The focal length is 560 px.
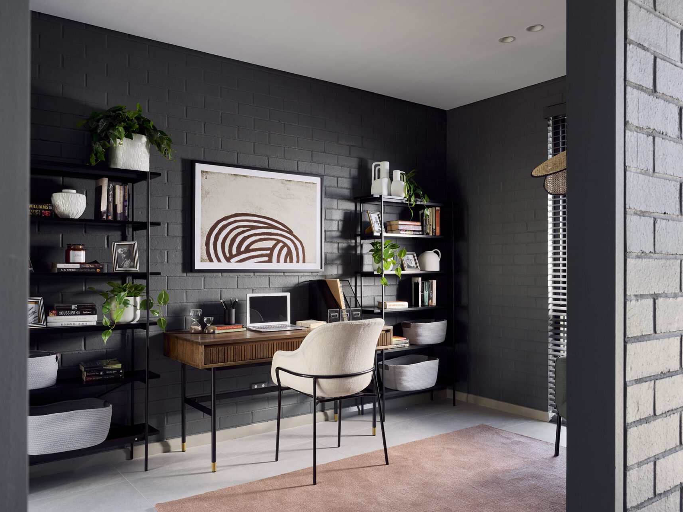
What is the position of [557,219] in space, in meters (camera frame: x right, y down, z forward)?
(1.74, -0.29, 4.45)

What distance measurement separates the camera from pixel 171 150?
3584 millimetres

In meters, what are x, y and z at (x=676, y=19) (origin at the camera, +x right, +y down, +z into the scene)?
(0.70, -0.49, 1.14)

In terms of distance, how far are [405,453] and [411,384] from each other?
3.10ft

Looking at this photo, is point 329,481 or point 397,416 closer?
point 329,481

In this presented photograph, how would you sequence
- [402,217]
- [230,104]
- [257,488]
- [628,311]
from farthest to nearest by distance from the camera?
1. [402,217]
2. [230,104]
3. [257,488]
4. [628,311]

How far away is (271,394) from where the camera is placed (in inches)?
164

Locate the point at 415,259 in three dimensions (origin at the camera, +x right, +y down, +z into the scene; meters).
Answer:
(0.65, 0.03, 4.90)

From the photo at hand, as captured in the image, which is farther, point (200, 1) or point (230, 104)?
point (230, 104)

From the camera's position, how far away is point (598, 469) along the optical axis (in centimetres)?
101

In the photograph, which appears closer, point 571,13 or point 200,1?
point 571,13

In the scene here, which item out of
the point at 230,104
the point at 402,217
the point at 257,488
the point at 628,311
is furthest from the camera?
the point at 402,217

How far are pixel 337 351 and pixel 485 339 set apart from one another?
2.23 meters

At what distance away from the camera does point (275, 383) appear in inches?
140

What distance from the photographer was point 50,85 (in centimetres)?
337

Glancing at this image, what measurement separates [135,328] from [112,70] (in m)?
1.64

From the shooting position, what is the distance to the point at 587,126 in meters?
1.05

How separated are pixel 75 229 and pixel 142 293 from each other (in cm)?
55

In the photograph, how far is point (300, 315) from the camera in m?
4.36

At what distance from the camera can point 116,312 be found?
329 centimetres

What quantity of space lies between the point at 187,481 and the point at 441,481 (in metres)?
1.44

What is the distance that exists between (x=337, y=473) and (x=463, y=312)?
2.31 m

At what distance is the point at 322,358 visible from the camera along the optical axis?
3145mm
